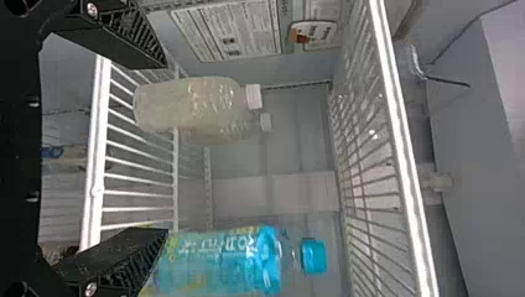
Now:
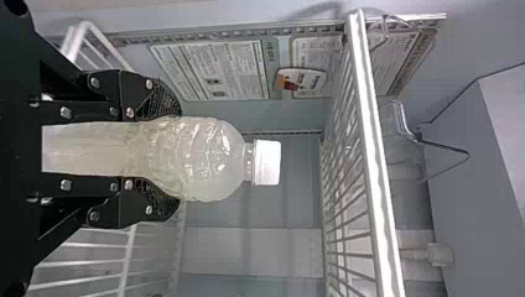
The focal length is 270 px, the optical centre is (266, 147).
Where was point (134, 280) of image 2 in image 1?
[183, 223]
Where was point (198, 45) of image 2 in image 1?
[217, 6]
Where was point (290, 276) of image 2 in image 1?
[310, 212]
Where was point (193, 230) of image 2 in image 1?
[219, 182]
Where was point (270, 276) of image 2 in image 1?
[293, 214]
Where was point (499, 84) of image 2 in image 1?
[500, 20]
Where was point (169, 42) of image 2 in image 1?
[189, 6]
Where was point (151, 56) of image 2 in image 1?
[171, 20]
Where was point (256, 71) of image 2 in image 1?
[270, 27]
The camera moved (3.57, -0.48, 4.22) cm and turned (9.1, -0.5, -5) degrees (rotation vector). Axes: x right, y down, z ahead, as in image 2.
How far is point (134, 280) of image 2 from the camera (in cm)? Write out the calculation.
Match in image 1: (183, 223)
Lens distortion: small
Corrected for the turn = (183, 223) rotated by (-9.1, 0.5, 5) degrees = (172, 263)
Shift in x = 172 - 134 = 38 px
Pixels from centre = 172 - 266 = -94 px
Depth = (focal length · move right - pixels from centre · move ahead) / shift = (270 · 3.57 - (-94) · 4.22) / 38 = (963.9 - (-396.68)) / 38 = 1360.58 / 38 = 35.8 cm
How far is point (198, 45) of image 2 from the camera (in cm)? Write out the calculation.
Match in image 1: (217, 6)
Lens distortion: small
Corrected for the turn = (217, 6) rotated by (-9.1, 0.5, 5) degrees = (232, 54)
Shift in x = 232 - 198 = 34 px
Pixels from centre = 232 - 266 = -34 px
Depth = (focal length · move right - pixels from centre · move ahead) / shift = (270 · 3.57 - (-34) · 4.22) / 34 = (963.9 - (-143.48)) / 34 = 1107.38 / 34 = 32.6 cm
